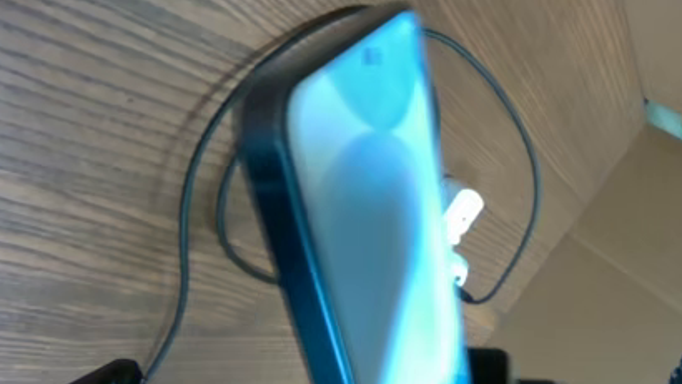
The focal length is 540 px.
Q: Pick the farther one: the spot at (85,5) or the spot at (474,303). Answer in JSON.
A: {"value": "spot at (474,303)"}
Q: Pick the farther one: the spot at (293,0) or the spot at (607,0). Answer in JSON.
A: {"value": "spot at (607,0)"}
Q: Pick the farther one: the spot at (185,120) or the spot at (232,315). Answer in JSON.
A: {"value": "spot at (232,315)"}
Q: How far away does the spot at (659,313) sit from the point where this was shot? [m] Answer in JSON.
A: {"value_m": 0.704}
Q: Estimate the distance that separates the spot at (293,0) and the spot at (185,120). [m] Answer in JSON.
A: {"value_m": 0.089}
